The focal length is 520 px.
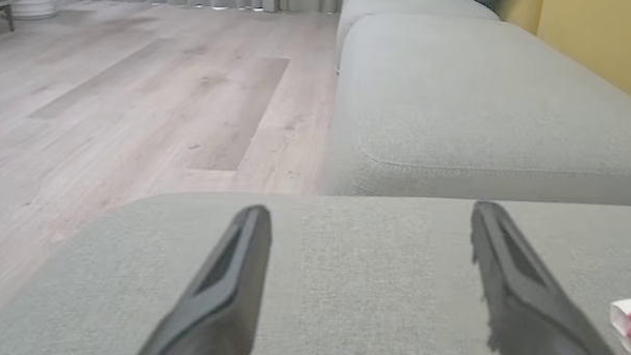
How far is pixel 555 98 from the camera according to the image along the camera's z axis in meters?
0.813

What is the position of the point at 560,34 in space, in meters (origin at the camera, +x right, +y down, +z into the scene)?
(0.687, -0.403, 1.372)

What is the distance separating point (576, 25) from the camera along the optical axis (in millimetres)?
1280

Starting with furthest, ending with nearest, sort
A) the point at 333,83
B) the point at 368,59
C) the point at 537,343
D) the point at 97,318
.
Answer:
the point at 333,83 > the point at 368,59 > the point at 97,318 > the point at 537,343

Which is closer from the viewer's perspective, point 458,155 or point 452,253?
point 452,253

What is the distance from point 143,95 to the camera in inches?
76.23

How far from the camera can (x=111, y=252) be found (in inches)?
17.08

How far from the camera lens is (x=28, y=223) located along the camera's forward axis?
115.7 centimetres

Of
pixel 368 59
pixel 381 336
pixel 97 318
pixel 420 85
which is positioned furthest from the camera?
pixel 368 59

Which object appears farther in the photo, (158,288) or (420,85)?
(420,85)

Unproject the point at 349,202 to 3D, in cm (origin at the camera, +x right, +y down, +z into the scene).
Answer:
(3.4, 2.5, 50.3)

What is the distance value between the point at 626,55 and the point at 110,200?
3.917 feet

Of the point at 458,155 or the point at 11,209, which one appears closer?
the point at 458,155

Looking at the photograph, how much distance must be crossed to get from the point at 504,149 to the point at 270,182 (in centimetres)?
75.9

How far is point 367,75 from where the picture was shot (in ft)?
3.236

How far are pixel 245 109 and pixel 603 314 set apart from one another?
160.8cm

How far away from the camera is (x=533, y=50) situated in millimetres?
1177

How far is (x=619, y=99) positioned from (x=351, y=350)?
2.585 ft

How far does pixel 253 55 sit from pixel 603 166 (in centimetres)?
207.3

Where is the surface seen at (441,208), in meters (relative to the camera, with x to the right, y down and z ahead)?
(0.122, 0.029, 0.484)

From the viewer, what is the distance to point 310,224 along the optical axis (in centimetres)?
45.7

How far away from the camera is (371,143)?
712 millimetres

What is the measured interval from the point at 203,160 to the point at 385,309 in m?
1.164
